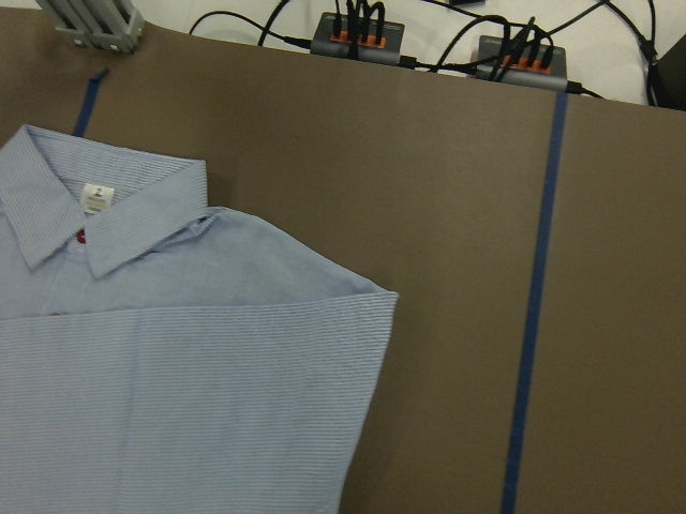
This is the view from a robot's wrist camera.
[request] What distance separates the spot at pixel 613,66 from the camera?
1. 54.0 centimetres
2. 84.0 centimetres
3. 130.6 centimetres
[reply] 1.
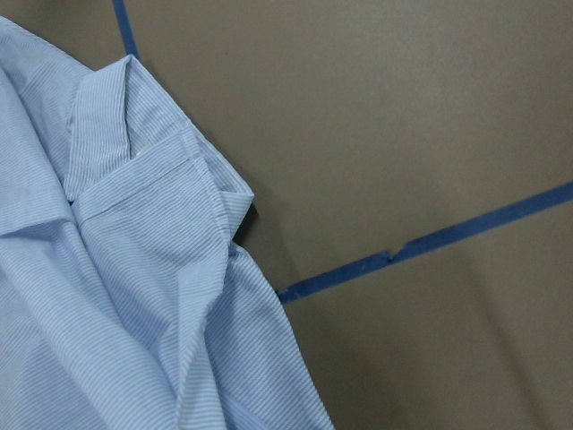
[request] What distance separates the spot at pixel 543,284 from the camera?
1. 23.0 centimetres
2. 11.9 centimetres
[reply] 1.
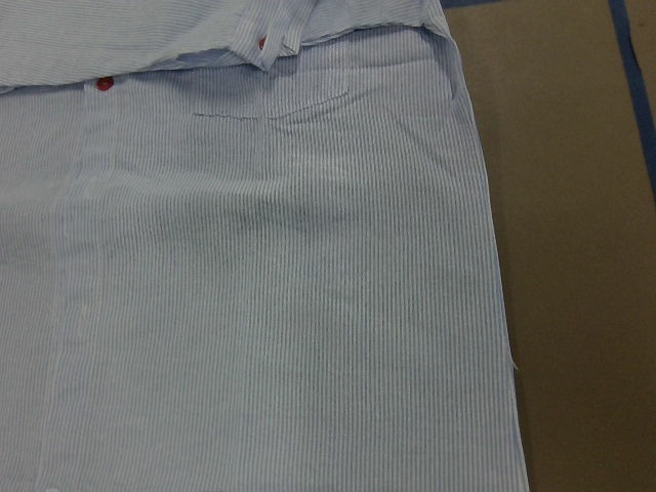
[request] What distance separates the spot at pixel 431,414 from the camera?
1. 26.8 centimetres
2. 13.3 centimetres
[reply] 1.
